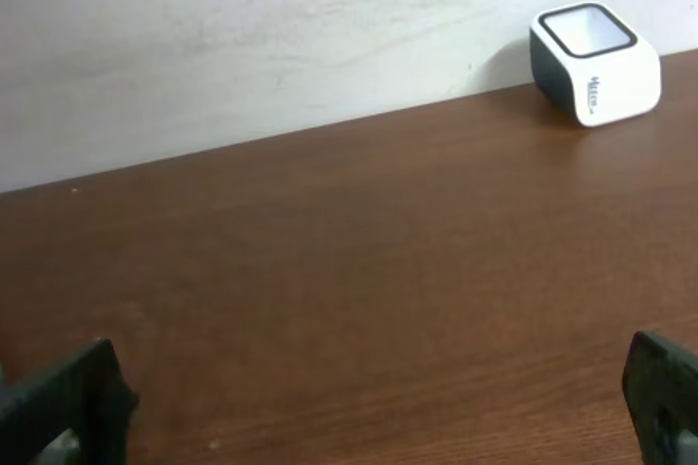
Along the viewing direction, how far away is the scanner at (x=594, y=63), in cm? Roughly is fine. Format: JSON
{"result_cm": 48}

What's the grasp width for the scanner at (x=594, y=63), in cm? Roughly is fine. Format: JSON
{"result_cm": 12}

